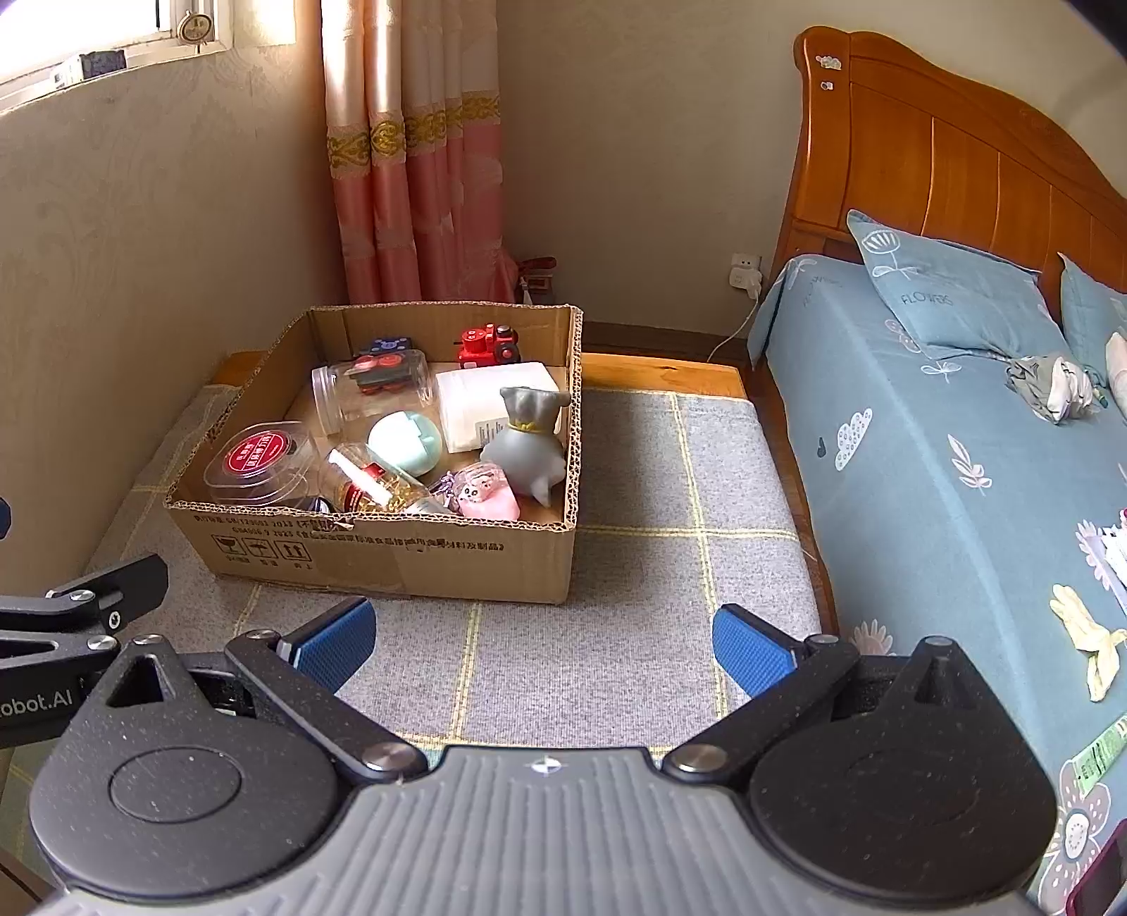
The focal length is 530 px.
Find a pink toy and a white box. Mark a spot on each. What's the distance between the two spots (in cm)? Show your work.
Pink toy: at (486, 493), depth ≈ 31.9 cm
White box: at (486, 408), depth ≈ 36.2 cm
Gap in the image plane ≈ 5.9 cm
Depth gap = 36.2 - 31.9 = 4.3 cm
Total distance = √(gap in the image plane² + depth gap²) = √(5.9² + 4.3²) = 7.3 cm
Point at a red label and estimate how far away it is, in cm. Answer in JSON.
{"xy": [260, 457], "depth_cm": 31.0}
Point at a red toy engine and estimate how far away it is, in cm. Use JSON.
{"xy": [489, 344], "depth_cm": 41.3}
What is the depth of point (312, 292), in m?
0.704
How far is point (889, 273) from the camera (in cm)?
90.1
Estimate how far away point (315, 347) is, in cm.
45.6
